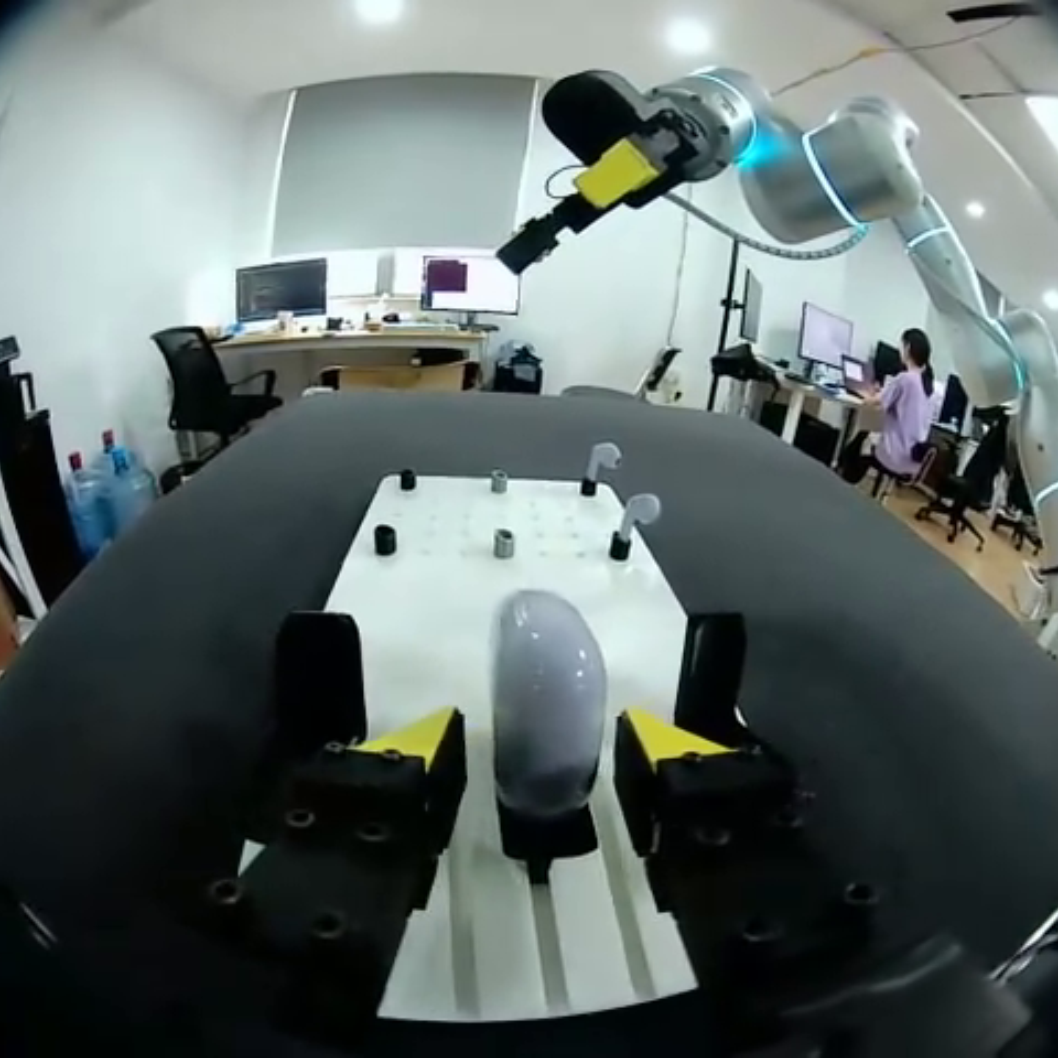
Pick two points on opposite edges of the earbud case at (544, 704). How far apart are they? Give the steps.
Real size ≈ 2.3 cm
Endpoints: (492, 704), (605, 704)
Size in the image = 605 - 492 = 113 px
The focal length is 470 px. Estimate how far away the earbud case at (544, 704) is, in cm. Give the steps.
Depth = focal length × real size / size in the image = 470 × 2.3 / 113 = 9.6 cm
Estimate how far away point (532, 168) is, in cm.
209.0
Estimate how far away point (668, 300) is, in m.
2.579
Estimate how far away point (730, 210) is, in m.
2.263
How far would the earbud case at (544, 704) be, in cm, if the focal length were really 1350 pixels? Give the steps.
Depth = focal length × real size / size in the image = 1350 × 2.3 / 113 = 27.5 cm
